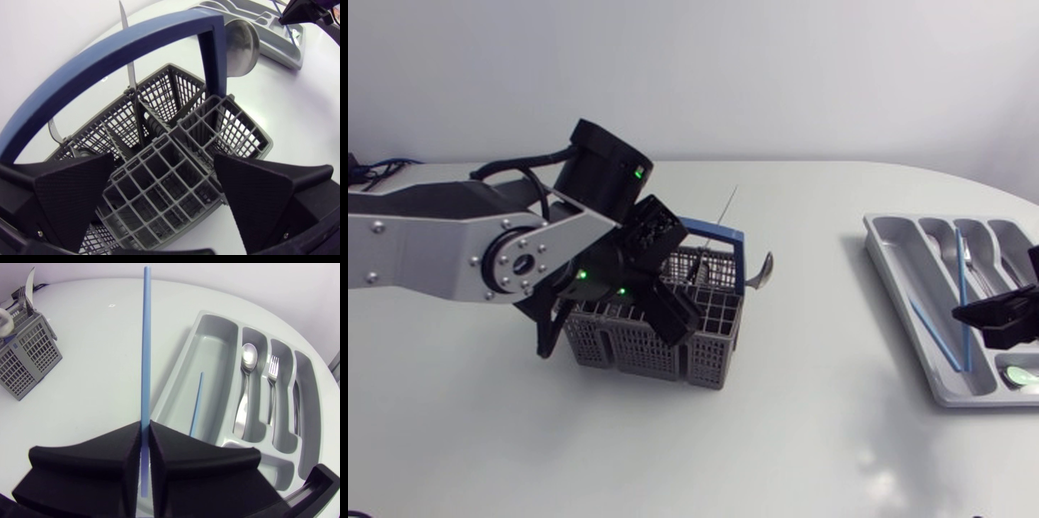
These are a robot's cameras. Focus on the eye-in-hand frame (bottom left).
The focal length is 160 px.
Q: What's the z-distance of the surface at <46, 409> from the camera?
A: About 0.223 metres.
Q: Estimate depth: the surface at <259, 311>.
A: About 0.445 metres.
Q: distance from camera to the surface at <266, 373>?
A: About 0.253 metres.
Q: So how far is the surface at <266, 373> from the surface at <259, 311>?
A: About 0.334 metres.
Q: Between the surface at <259, 405> and the surface at <266, 450>, which is further from where the shot was taken?
A: The surface at <259, 405>.
Q: From this vantage point, how far off is the surface at <270, 349>?
A: About 0.254 metres.
